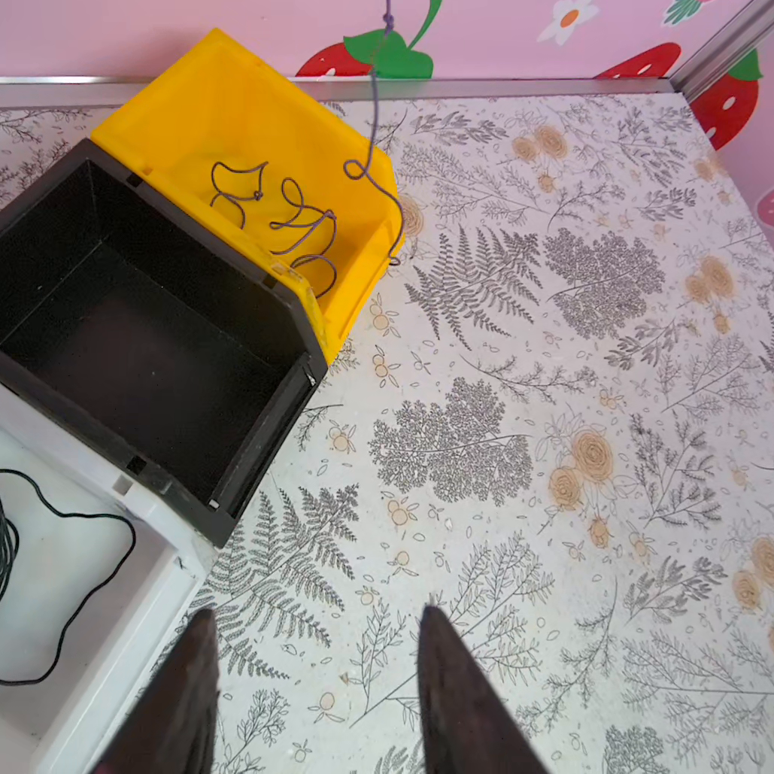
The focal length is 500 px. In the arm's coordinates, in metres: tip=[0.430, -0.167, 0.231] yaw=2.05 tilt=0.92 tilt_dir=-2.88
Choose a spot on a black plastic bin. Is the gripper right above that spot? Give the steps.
Black plastic bin: pixel (95, 298)
Spot straight below the gripper: (209, 605)
Offset right in the image ~ -0.087 m
Offset up in the image ~ 0.166 m
Image right, in the arm's axes = (cos(yaw), sin(yaw)) = (cos(2.05), sin(2.05)) = (-0.461, 0.887)
Image up, in the arm's axes = (-sin(yaw), cos(yaw)) = (-0.887, -0.461)
Move = offset right * image right + offset up * image up = -0.087 * (-0.461, 0.887) + 0.166 * (-0.887, -0.461) = (-0.107, -0.154) m
Goal = tip + move = (0.430, -0.167) + (-0.107, -0.154) = (0.323, -0.321) m
Length of the move = sqrt((-0.107)**2 + (-0.154)**2) = 0.188 m
Lined up (within 0.02 m)? 0.188 >= 0.02, so no
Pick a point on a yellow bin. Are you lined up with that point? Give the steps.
Yellow bin: pixel (220, 110)
Spot straight below the gripper: (209, 605)
Offset right in the image ~ -0.024 m (as if seen from straight overhead; perspective puts the point's pixel right of the landing spot)
Offset up in the image ~ 0.297 m
Image right, in the arm's axes = (cos(yaw), sin(yaw)) = (cos(2.05), sin(2.05)) = (-0.461, 0.887)
Image up, in the arm's axes = (-sin(yaw), cos(yaw)) = (-0.887, -0.461)
Move = offset right * image right + offset up * image up = -0.024 * (-0.461, 0.887) + 0.297 * (-0.887, -0.461) = (-0.252, -0.158) m
Goal = tip + move = (0.430, -0.167) + (-0.252, -0.158) = (0.178, -0.325) m
Length of the move = sqrt((-0.252)**2 + (-0.158)**2) = 0.297 m
Lined up (within 0.02 m)? 0.297 >= 0.02, so no
